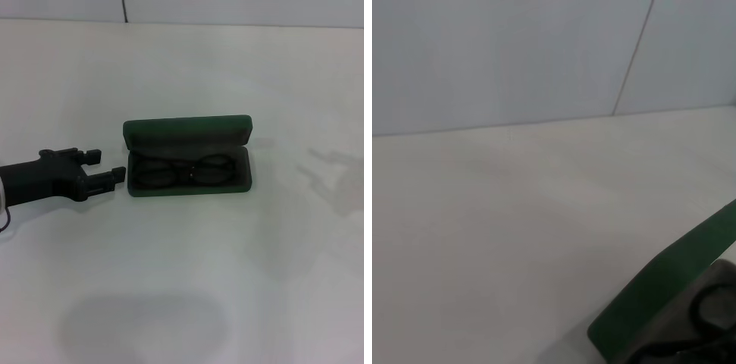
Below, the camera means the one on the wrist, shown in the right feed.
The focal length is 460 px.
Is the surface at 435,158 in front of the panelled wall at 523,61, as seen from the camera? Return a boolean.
true
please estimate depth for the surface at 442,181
about 36.4cm
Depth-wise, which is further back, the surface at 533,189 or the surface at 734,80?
the surface at 734,80
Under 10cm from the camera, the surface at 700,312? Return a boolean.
false
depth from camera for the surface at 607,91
about 58.8cm
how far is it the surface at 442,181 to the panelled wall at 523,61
about 16.2cm
